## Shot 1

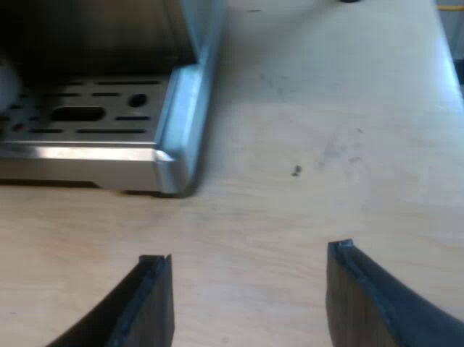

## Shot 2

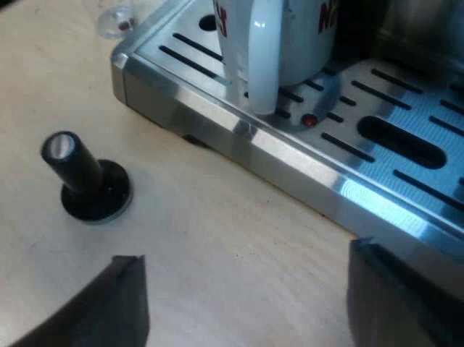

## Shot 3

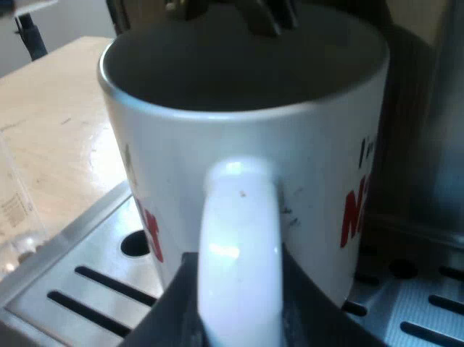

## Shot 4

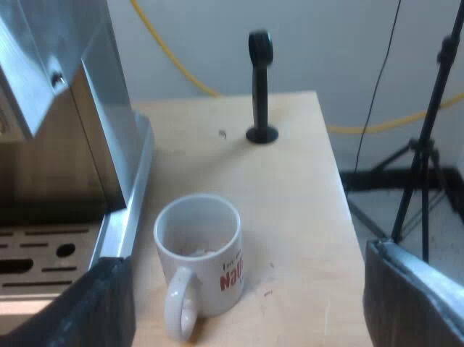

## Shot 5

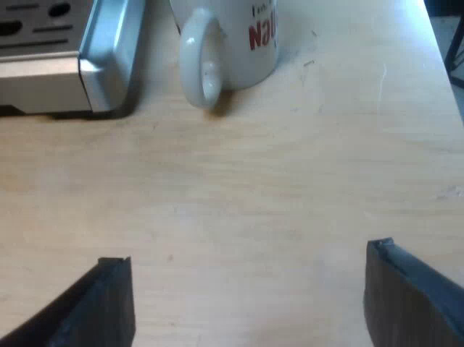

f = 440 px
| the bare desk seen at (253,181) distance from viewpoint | 0.325 m |
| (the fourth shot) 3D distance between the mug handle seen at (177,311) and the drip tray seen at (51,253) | 0.160 m |
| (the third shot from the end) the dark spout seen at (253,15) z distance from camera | 0.120 m |
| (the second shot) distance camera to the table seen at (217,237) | 0.311 m |
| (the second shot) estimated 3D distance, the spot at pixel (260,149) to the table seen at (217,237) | 0.071 m |
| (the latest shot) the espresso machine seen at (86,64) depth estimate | 0.333 m |
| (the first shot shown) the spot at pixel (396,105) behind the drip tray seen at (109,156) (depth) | 0.068 m |
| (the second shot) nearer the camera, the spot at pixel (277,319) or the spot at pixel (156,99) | the spot at pixel (277,319) |
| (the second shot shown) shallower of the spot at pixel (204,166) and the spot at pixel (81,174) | the spot at pixel (81,174) |
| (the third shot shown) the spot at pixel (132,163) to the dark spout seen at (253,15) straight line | 0.054 m |
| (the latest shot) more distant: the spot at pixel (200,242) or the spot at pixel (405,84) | the spot at pixel (405,84) |
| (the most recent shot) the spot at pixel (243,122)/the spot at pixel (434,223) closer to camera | the spot at pixel (434,223) |
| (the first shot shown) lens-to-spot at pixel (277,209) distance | 0.399 m |
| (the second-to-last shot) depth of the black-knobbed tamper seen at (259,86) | 0.611 m |
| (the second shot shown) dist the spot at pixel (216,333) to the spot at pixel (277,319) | 0.039 m |
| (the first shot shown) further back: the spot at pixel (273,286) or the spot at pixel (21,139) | the spot at pixel (21,139) |
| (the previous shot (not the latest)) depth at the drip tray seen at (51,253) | 0.447 m |
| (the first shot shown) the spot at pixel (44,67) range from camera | 0.472 m |
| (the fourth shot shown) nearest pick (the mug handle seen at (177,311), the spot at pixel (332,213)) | the mug handle seen at (177,311) |
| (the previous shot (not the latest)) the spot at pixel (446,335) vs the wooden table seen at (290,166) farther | the wooden table seen at (290,166) |
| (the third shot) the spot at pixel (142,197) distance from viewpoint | 0.135 m |
